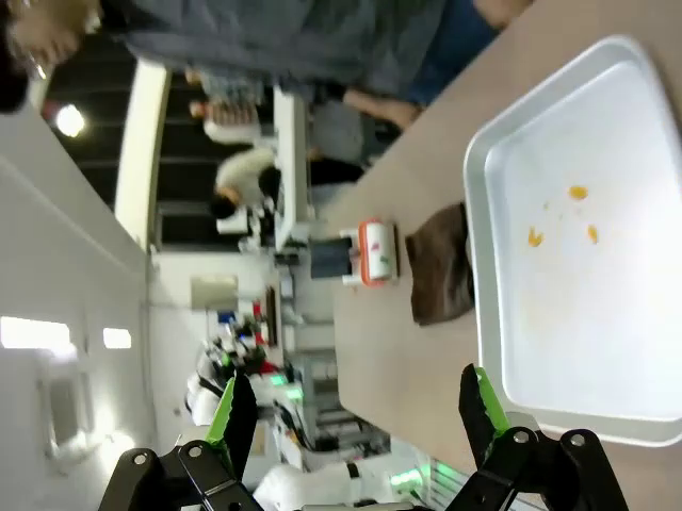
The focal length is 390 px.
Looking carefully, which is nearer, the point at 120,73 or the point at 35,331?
the point at 35,331

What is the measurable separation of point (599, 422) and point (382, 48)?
2.046 ft

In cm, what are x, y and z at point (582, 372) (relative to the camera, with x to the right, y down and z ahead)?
(24.4, 11.0, 33.0)

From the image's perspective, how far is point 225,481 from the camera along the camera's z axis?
0.081 m

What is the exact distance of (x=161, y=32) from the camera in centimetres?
52.5

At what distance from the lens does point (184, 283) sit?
5.571m

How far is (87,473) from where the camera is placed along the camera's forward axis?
7.678ft

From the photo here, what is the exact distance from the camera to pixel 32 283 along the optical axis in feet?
6.590

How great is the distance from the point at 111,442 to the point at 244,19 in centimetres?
395.1

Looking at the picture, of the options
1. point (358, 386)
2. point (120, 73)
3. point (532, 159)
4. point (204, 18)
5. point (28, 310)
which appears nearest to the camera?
point (532, 159)

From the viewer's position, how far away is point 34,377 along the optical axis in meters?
1.876

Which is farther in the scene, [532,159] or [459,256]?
[459,256]

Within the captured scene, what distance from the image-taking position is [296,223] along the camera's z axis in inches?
76.17

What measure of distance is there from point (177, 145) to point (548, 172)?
20.760 feet

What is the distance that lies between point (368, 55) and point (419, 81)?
115 mm

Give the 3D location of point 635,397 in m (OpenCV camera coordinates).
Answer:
(0.264, 0.121, 0.263)

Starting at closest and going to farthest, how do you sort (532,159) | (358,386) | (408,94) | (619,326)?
1. (619,326)
2. (532,159)
3. (408,94)
4. (358,386)

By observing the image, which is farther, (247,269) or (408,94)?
(247,269)

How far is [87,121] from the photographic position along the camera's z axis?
186.67 inches

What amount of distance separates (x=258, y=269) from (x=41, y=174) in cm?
389.7

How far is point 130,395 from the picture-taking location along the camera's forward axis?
405.5 centimetres

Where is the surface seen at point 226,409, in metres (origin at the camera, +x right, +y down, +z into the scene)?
(-0.037, 0.047, 0.115)

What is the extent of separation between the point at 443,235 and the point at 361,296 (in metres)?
0.427
